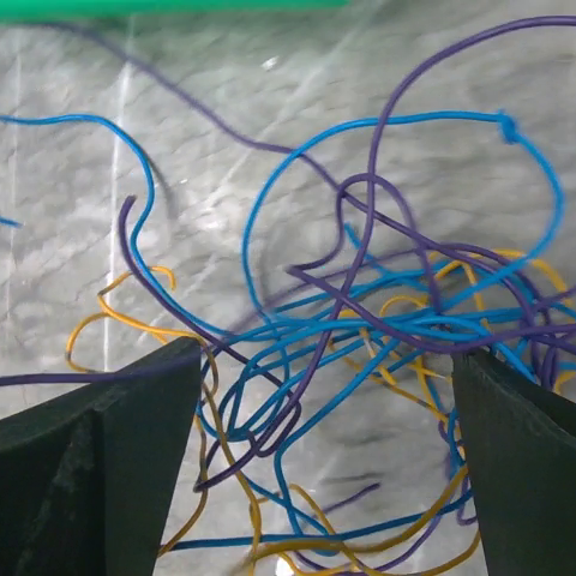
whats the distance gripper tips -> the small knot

about 8.8 centimeters

